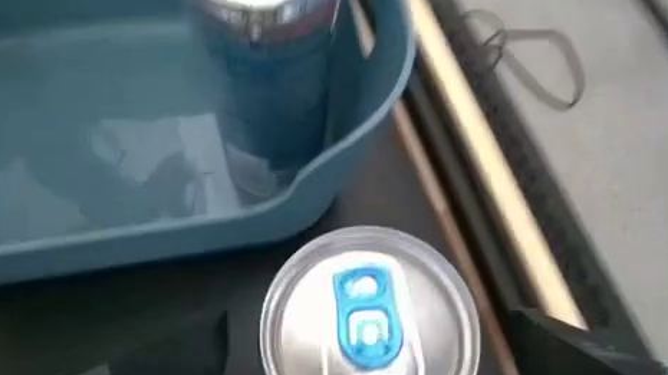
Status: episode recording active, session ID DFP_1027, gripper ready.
Query: Tell me how far into the scene the spot at [371, 341] sits, measured from the camera.
Result: ~11.2 cm
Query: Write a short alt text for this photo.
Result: A can seen from above beside a plastic bin with another can inside it.
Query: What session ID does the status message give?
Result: DFP_1027
Query: Compute the x-y correction (gripper frame, no approach) needed to point the gripper at the spot at [371, 341].
Result: right by 0.0 cm, then down by 0.4 cm
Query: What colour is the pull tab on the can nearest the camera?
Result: Blue
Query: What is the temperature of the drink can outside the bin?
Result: Can't tell from the photo
